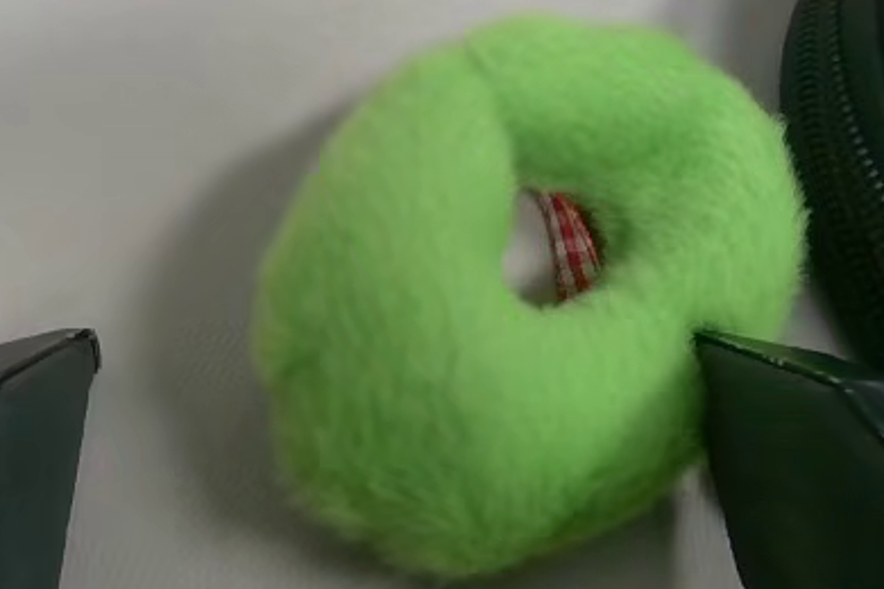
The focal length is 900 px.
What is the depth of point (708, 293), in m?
0.095
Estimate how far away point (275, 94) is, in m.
0.127
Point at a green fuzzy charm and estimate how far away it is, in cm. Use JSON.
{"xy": [468, 429], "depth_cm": 8.3}
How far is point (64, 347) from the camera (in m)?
0.091
